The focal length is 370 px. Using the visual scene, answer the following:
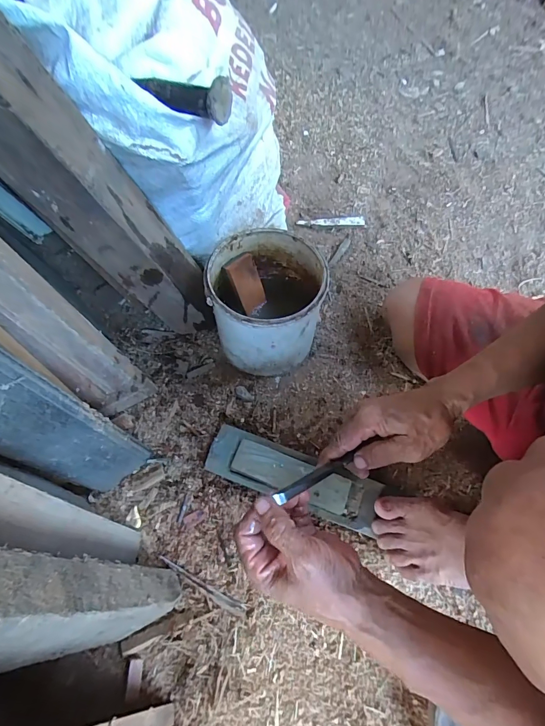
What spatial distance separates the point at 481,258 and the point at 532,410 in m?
0.46

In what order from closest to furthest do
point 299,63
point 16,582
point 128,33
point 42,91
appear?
point 16,582 → point 42,91 → point 128,33 → point 299,63

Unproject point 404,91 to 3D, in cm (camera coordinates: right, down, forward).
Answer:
(38.2, -78.9, 106.9)

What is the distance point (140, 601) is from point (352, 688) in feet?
1.02

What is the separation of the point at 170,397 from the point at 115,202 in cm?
32.6

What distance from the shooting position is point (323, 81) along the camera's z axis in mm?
1065

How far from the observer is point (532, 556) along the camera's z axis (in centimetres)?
18.0

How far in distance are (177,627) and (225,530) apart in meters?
0.13

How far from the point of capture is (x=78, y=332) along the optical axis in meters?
0.50

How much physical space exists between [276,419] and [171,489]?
0.20 m

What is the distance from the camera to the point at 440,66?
1114 mm

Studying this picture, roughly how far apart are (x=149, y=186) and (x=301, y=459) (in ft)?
1.47

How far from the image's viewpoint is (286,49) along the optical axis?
1147mm

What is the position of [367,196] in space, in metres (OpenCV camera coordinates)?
(0.226, -0.399, 0.882)

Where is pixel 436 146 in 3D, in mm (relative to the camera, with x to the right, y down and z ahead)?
(437, -577, 979)

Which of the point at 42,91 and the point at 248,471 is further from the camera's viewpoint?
the point at 248,471

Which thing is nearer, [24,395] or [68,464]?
[24,395]

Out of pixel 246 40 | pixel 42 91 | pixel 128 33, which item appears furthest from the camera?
pixel 246 40

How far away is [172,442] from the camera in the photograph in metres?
0.61

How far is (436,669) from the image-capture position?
0.964 ft

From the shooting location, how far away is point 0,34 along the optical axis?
32.2 cm

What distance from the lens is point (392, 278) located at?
0.77 m

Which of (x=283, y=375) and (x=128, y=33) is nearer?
(x=128, y=33)
